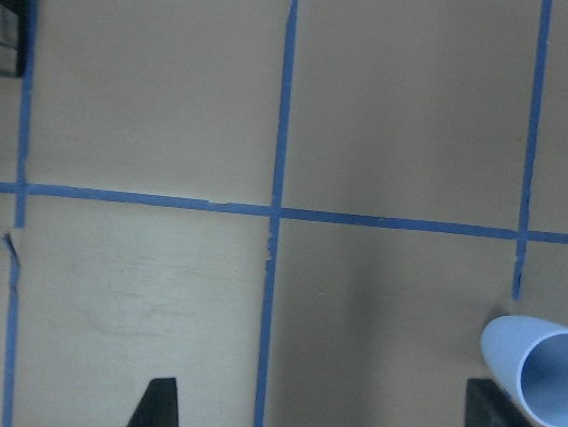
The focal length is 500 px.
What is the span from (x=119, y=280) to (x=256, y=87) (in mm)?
233

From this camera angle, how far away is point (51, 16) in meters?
0.488

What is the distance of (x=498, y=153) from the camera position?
0.497 m

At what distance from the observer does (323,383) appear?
0.502m

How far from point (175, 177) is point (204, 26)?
150 millimetres

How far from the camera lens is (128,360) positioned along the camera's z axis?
0.499 m

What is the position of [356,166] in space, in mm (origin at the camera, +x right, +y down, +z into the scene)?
(71, -47, 496)

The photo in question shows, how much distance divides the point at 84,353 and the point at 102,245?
4.28 inches

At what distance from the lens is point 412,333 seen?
1.645 feet

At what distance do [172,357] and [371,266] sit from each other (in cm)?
21.7

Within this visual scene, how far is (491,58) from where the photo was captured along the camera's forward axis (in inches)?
19.48

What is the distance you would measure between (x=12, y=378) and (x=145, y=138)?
272 millimetres

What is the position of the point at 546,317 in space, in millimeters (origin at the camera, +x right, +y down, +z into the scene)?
(261, 103, 502)

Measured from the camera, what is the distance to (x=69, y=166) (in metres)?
0.494

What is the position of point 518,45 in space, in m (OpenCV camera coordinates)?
(0.231, -0.166, 0.495)

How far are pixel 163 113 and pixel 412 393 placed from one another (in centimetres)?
37.1

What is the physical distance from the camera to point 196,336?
0.499 metres

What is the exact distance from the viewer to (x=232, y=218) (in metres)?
0.497
